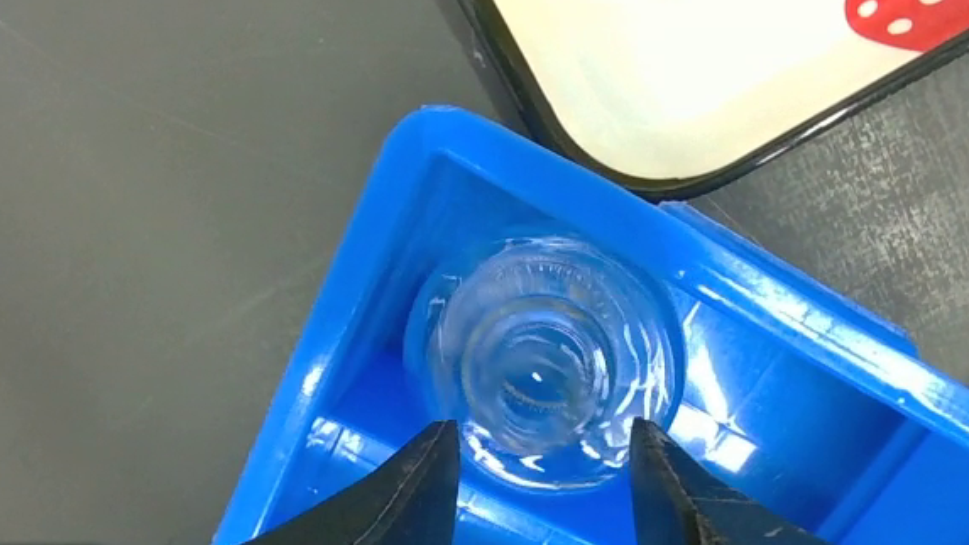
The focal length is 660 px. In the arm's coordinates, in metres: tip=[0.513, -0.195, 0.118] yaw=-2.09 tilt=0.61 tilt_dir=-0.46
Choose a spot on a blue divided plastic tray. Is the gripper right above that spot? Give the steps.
Blue divided plastic tray: at (812, 410)
Going straight down, the gripper lands at: (548, 392)
Error right in the image ≈ 0.095 m
Error up in the image ≈ -0.027 m
Image right, in the arm's axes = (cos(yaw), sin(yaw)) = (cos(-2.09), sin(-2.09)) = (-0.496, -0.868)
Image up, in the arm's axes = (-sin(yaw), cos(yaw)) = (0.868, -0.496)
Move = error right * image right + error up * image up = 0.095 * (-0.496, -0.868) + (-0.027) * (0.868, -0.496) = (-0.071, -0.069) m
New position = tip + move = (0.513, -0.195) + (-0.071, -0.069) = (0.442, -0.264) m
Distance to move = sqrt((-0.071)^2 + (-0.069)^2) = 0.099 m
Lined up (within 0.02 m)? 0.099 >= 0.02, so no
